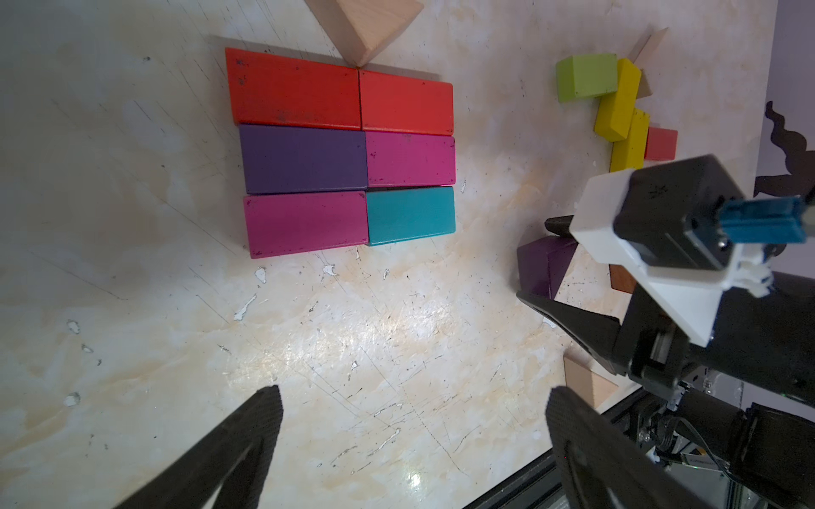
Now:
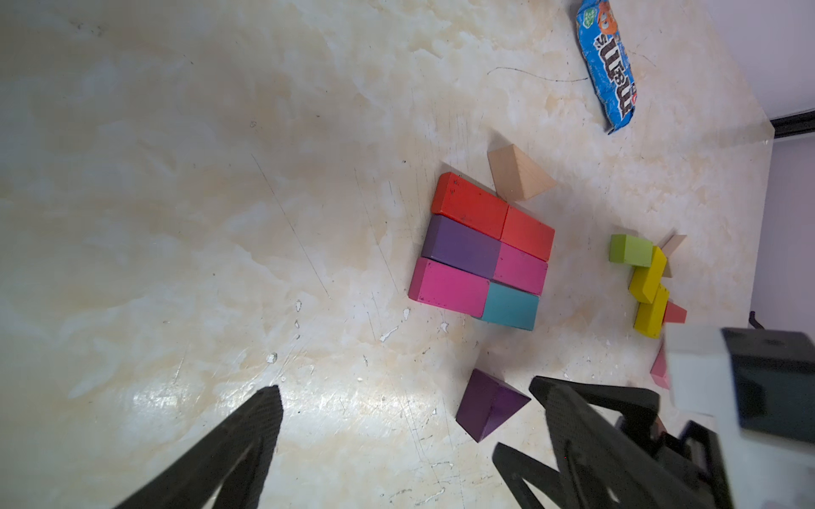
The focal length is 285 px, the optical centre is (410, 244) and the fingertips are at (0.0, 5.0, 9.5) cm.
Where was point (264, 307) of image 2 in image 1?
[14, 348]
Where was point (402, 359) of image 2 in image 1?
[281, 328]
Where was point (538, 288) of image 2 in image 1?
[448, 175]
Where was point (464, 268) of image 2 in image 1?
[314, 188]
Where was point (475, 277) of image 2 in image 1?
[338, 195]
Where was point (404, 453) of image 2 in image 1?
[331, 418]
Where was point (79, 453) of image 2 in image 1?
out of view
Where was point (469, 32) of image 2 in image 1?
out of view
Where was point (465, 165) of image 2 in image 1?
[269, 29]
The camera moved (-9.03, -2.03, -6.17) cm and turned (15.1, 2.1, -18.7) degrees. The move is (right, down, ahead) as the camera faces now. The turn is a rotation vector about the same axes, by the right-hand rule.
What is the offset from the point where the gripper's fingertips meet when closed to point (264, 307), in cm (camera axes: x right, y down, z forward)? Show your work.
In image 1: (14, 348)
Lens distortion: small
With the camera's turn undone = (14, 348) rotated by (-15.1, -2.1, 18.7) degrees = (-79, 288)
Disparity in x = -79 − 264 = -343 px
Pixels from centre = -79 − 410 = -489 px
Depth = (focal length × move right − pixels from centre × move ahead) ÷ disparity = (285 × (-9.03) − (-489) × (-6.17)) ÷ (-343) = (-2573.55 − 3017.13) ÷ (-343) = -5590.68 ÷ (-343) = 16.3 cm
Right of the camera ≈ -8.4 cm
Down from the camera ≈ 3.4 cm
From the fingertips = (right, down, depth) − fingertips = (-8.4, 3.4, 16.3) − (0.0, 5.0, 9.5) = (-8.4, -1.6, 6.8) cm
Between the fingers? no
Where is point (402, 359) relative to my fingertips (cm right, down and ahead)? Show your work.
In image 1: (281, 328)
Lens distortion: small
With the camera's turn undone = (281, 328) rotated by (-15.1, -2.1, 18.7) degrees = (219, 363)
Disparity in x = 219 − 402 = -183 px
Pixels from centre = 219 − 410 = -191 px
Depth = (focal length × move right − pixels from centre × move ahead) ÷ disparity = (285 × (-9.03) − (-191) × (-6.17)) ÷ (-183) = (-2573.55 − 1178.47) ÷ (-183) = -3752.02 ÷ (-183) = 20.5 cm
Right of the camera ≈ -0.6 cm
Down from the camera ≈ 7.8 cm
From the fingertips = (right, down, depth) − fingertips = (-0.6, 7.8, 20.5) − (0.0, 5.0, 9.5) = (-0.6, 2.8, 11.0) cm
Between the fingers? no
